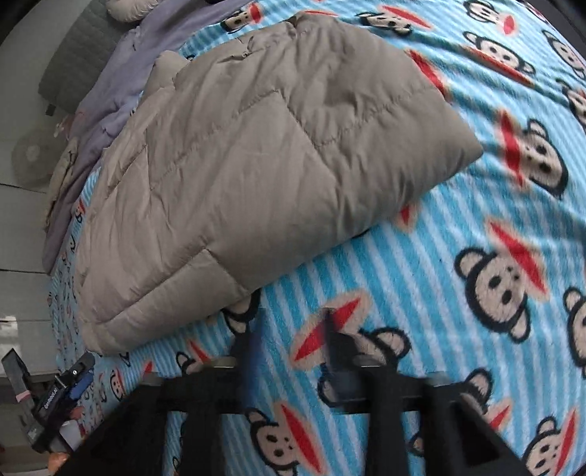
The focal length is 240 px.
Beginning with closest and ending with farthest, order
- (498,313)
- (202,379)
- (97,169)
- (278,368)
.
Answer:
(202,379)
(498,313)
(278,368)
(97,169)

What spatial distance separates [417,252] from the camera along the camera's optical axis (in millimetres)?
151

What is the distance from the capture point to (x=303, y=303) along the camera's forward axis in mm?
179

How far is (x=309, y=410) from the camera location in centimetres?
16.1

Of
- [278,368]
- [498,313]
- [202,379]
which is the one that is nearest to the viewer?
[202,379]

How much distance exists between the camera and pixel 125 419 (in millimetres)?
44

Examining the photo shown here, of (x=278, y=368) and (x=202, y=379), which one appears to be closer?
(x=202, y=379)

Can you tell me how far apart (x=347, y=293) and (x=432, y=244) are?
0.230ft

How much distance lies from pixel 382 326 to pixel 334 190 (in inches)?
3.88

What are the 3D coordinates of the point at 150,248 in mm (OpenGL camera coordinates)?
(-110, -6, -164)

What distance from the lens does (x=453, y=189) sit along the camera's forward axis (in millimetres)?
145

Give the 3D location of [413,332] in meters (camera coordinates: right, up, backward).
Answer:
(0.083, -0.063, -0.142)

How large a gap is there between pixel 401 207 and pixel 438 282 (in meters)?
0.06

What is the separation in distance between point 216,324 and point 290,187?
0.518 feet

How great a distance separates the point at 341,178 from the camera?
0.406ft

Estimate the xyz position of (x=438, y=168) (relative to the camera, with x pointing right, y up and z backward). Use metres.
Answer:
(0.080, 0.040, -0.112)

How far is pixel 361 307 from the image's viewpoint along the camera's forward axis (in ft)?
0.53

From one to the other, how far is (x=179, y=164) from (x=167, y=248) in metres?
0.06

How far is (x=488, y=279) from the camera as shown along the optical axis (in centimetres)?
12.5

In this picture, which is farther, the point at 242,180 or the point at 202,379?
the point at 242,180

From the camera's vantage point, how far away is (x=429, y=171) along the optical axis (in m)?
0.11

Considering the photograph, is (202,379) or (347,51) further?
(347,51)

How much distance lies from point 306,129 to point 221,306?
13.8 centimetres
